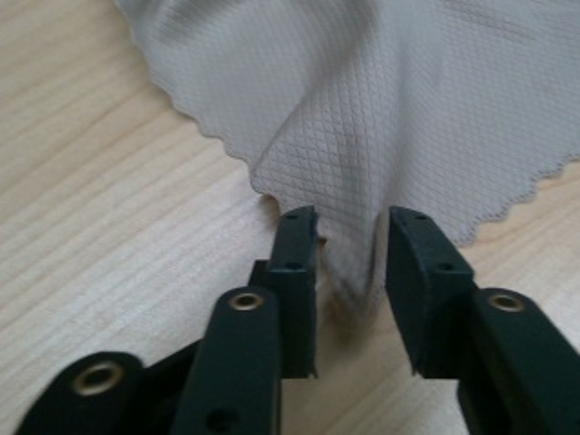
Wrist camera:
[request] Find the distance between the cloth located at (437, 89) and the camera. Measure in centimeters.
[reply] Roughly 15.1 centimeters
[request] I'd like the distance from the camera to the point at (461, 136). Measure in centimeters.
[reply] Roughly 14.2 centimeters
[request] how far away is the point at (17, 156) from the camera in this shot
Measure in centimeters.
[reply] Roughly 15.0 centimeters
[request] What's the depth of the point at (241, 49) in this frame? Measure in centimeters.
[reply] Roughly 16.2 centimeters
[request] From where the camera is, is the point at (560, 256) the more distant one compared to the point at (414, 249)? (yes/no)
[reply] Yes
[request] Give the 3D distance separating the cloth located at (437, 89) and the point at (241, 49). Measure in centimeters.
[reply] Roughly 8.0 centimeters
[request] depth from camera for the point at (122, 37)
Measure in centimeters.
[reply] Roughly 17.2 centimeters
